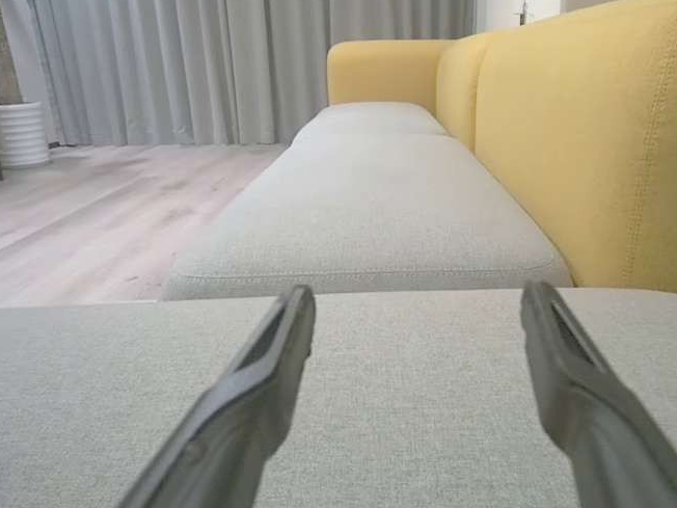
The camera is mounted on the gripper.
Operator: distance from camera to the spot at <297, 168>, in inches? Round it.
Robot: It's roughly 45 inches from the lens.
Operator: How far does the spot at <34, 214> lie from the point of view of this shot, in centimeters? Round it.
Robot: Maybe 226 centimeters.
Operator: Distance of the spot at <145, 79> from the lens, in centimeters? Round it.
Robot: Roughly 370 centimeters from the viewpoint.
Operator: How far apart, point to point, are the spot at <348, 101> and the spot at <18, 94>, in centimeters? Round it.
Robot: It comes to 195 centimeters.
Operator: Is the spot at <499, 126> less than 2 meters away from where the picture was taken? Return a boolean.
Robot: True
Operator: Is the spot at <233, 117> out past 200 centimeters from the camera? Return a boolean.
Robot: True
